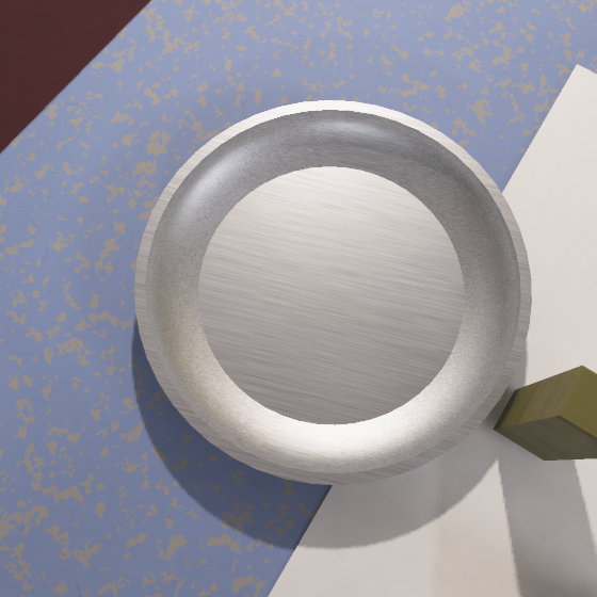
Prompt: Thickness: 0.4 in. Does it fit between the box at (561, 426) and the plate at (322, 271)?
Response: No.

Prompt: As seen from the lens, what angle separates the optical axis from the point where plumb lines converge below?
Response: 14 degrees.

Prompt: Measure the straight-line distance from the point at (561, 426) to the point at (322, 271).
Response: 4.0 in.

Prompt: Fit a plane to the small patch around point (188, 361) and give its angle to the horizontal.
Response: 33 degrees.

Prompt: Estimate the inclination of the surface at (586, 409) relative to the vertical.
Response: 90 degrees.

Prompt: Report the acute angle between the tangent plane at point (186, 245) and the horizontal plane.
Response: 29 degrees.

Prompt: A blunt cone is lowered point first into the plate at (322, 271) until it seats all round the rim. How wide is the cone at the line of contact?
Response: 5.1 in.

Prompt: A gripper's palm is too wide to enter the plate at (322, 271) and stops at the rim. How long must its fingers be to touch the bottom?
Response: 0.6 in.

